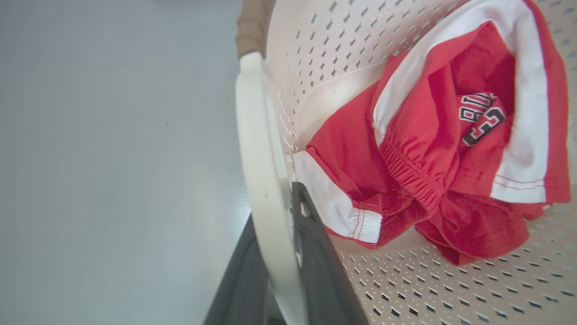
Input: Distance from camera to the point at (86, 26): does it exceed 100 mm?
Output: yes
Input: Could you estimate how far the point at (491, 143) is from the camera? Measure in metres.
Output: about 0.154 m
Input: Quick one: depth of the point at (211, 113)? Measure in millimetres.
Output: about 230 mm
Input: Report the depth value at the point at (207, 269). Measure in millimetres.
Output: about 237 mm
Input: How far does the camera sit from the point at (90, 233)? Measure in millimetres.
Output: about 234 mm
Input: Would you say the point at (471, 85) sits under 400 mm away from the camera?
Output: yes
